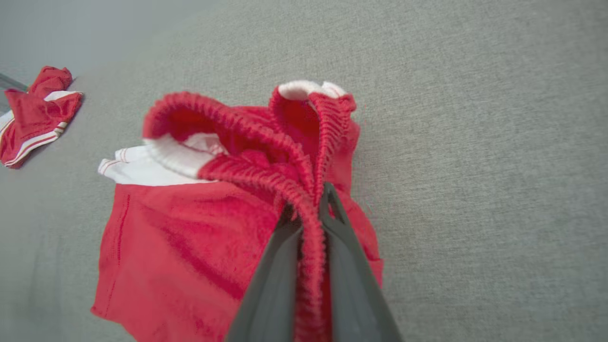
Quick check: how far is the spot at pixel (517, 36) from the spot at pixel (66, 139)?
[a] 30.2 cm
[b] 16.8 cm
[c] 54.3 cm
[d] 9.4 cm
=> c
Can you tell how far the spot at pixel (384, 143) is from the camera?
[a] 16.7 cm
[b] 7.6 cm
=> a
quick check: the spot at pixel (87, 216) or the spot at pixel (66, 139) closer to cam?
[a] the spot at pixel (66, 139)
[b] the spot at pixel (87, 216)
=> b
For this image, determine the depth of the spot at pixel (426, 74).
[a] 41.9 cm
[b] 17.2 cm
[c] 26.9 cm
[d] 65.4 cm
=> b
